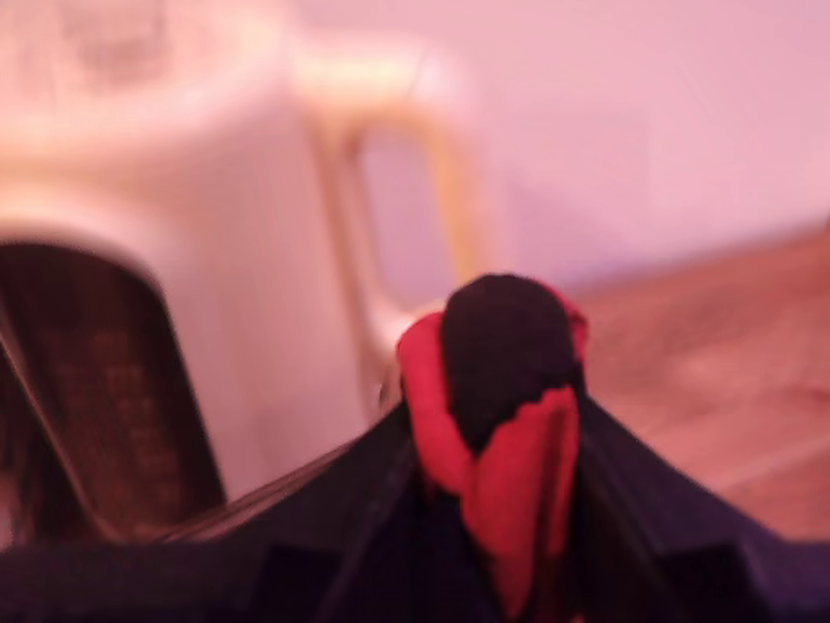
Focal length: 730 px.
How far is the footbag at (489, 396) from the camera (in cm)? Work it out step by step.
Actual size ≈ 4.0 cm
Edges: (485, 570), (493, 275)
Size in pixels = √((493 − 485)² + (570 − 275)²) = 295 px
Distance from the camera = focal length × actual size / size in pixels = 730 × 4.0 / 295 = 9.9 cm
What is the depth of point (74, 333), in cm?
27.4
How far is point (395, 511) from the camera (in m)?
0.089
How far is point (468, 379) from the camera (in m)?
0.098
